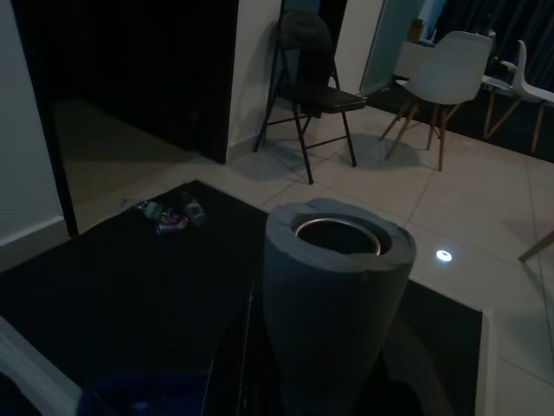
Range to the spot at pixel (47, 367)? ~36.0in
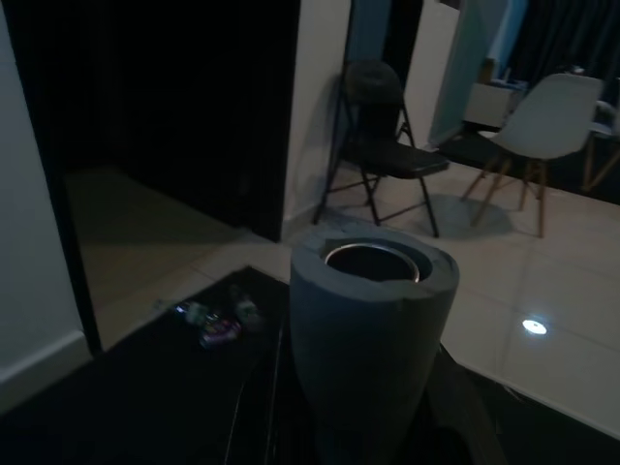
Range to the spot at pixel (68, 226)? ~36.7in
